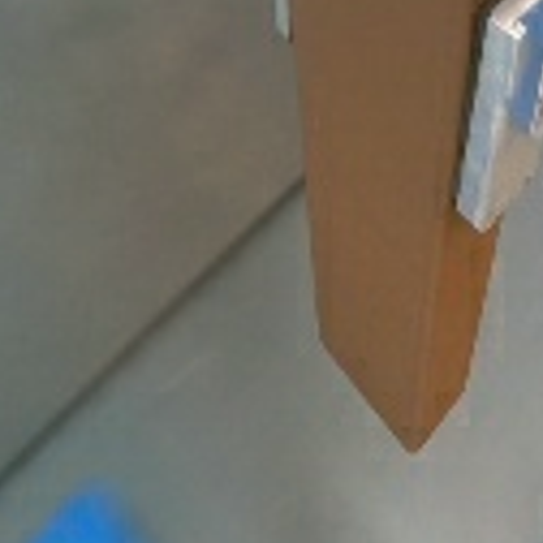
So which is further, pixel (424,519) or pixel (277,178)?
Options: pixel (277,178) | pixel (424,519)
pixel (277,178)
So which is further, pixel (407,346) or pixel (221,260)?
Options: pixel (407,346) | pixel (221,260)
pixel (221,260)
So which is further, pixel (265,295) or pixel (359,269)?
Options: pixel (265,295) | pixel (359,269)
pixel (265,295)
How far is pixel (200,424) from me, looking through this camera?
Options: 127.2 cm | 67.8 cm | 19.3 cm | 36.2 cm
36.2 cm
